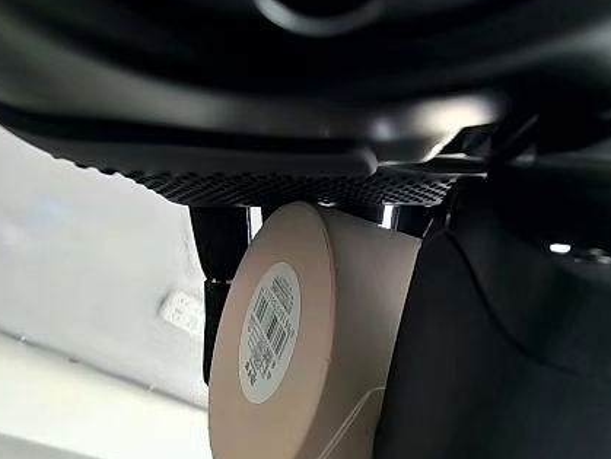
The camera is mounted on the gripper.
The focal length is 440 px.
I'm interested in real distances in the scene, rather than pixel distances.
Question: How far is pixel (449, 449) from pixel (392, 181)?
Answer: about 53 millimeters

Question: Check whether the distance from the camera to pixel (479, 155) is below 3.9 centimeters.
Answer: no

